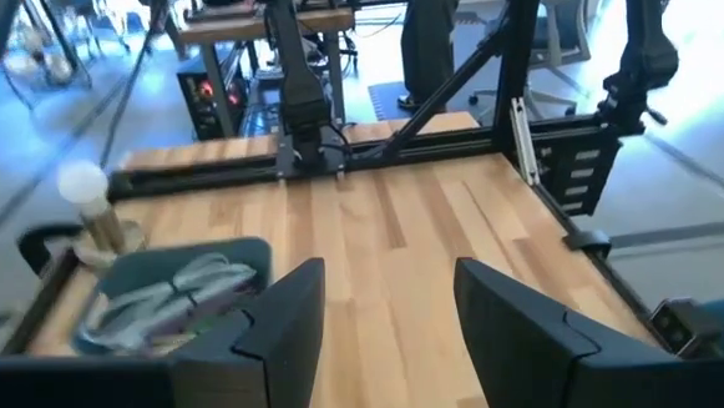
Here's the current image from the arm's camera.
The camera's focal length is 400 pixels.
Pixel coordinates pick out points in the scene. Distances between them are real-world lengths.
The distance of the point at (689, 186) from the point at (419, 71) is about 1.5 metres.
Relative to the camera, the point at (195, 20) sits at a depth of 1.9 metres.
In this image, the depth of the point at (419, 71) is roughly 2.2 metres.
